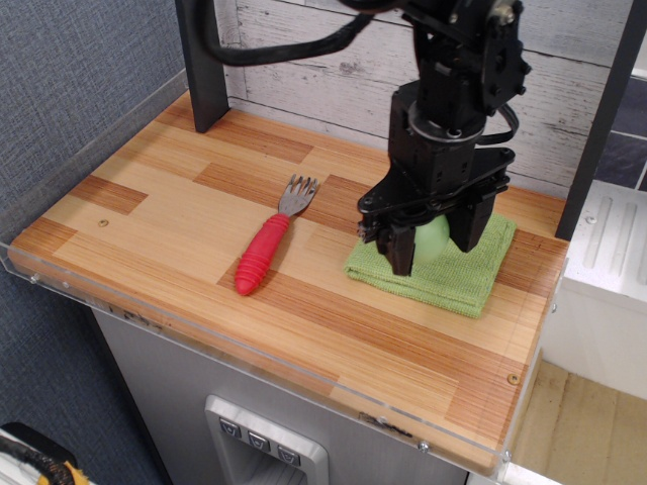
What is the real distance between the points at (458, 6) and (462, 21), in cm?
0.9
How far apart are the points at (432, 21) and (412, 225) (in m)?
0.141
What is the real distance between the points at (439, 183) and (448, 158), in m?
0.017
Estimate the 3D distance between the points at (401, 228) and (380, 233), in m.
0.014
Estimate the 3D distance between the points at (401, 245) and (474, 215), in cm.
5.3
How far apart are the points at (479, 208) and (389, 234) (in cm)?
5.9
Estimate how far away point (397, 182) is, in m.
0.352
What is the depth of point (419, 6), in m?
0.228
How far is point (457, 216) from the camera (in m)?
0.395
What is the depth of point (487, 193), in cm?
36.5
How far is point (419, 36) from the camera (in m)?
0.296
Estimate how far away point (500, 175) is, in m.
0.375
